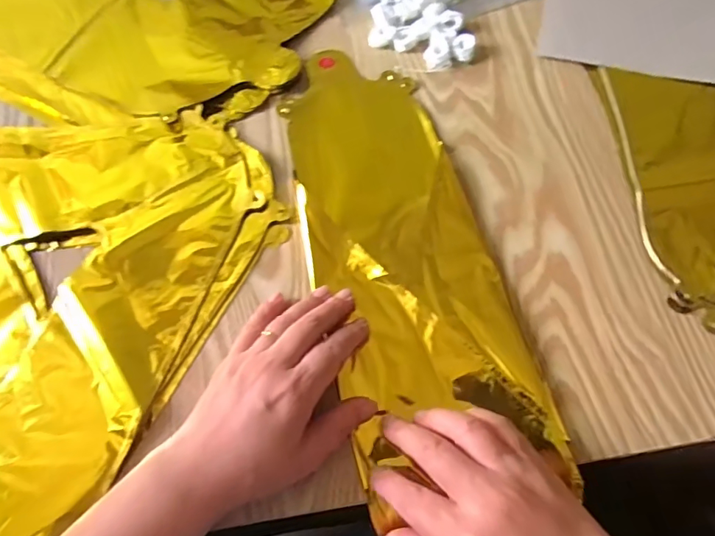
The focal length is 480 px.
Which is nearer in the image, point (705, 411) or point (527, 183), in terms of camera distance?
point (705, 411)

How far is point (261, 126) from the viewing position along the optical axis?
0.416m

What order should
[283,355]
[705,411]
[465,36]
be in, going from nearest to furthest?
1. [283,355]
2. [705,411]
3. [465,36]

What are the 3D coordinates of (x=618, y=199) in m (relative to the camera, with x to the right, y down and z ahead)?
(0.204, -0.053, 0.385)

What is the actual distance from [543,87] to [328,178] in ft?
0.697

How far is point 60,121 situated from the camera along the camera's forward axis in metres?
0.420

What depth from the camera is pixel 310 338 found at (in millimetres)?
303

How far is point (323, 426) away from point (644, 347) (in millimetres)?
230

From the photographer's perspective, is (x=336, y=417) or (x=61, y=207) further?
(x=61, y=207)

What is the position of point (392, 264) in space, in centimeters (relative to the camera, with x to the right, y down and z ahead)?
(2.6, -0.2, 35.9)

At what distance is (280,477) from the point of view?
0.274 metres

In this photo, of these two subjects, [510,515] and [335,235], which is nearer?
[510,515]

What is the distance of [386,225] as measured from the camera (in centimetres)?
37.2

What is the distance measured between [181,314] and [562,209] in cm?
30.2

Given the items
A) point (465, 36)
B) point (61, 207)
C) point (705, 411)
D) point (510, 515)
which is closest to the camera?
point (510, 515)

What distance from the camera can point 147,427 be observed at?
0.317 m

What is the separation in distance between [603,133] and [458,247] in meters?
0.169

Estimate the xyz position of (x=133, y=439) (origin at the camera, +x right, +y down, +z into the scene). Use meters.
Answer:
(-0.148, 0.113, 0.308)

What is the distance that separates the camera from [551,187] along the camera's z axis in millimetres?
391

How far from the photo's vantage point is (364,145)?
407mm

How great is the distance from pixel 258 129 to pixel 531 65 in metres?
0.252

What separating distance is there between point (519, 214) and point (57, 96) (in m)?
0.425

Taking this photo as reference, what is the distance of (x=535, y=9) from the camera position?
46.7cm
